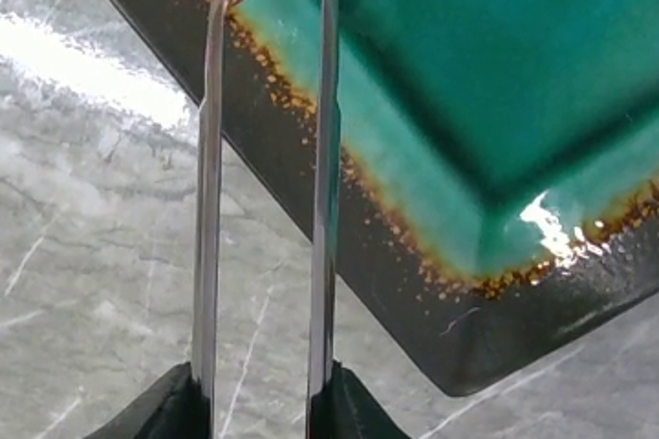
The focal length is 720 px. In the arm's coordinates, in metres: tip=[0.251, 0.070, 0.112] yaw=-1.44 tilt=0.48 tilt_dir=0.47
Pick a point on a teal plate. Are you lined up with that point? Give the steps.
Teal plate: pixel (599, 53)
Going straight down, the gripper lands at: (327, 223)
Gap right in the image ≈ 0.075 m
Gap up in the image ≈ 0.058 m
Image right, in the arm's axes = (cos(yaw), sin(yaw)) = (cos(-1.44), sin(-1.44)) = (0.130, -0.991)
Image up, in the arm's axes = (-sin(yaw), cos(yaw)) = (0.991, 0.130)
Move = gap right × image right + gap up × image up = 0.075 × (0.130, -0.991) + 0.058 × (0.991, 0.130) = (0.067, -0.067) m
Goal = tip + move = (0.251, 0.070) + (0.067, -0.067) = (0.318, 0.003) m
Distance to move = √(0.067² + (-0.067)²) = 0.095 m
Lined up (within 0.02 m)? 0.095 ≥ 0.02, so no
